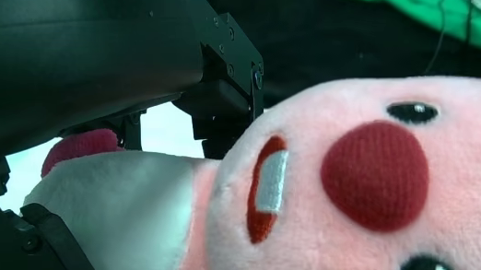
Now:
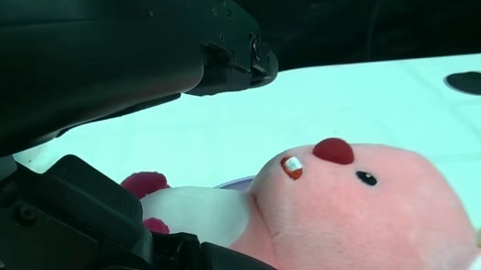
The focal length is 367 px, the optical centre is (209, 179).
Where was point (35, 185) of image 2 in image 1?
on the gripper
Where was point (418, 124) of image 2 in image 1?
hidden
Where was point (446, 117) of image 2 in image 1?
hidden
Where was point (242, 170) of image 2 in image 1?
hidden
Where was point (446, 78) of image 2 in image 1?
hidden
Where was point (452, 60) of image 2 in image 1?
hidden
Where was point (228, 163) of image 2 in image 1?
hidden
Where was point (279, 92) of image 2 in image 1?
hidden
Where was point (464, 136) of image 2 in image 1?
hidden
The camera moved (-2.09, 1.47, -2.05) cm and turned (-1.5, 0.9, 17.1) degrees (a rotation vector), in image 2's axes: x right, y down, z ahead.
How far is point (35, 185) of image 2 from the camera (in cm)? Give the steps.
Same point in image 1: it moves with the camera, so can't triangulate
Depth by eye ≈ 8.5 cm
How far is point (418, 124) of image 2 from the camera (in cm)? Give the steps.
Same point in image 1: hidden, so can't triangulate
Depth by eye ≈ 38.6 cm
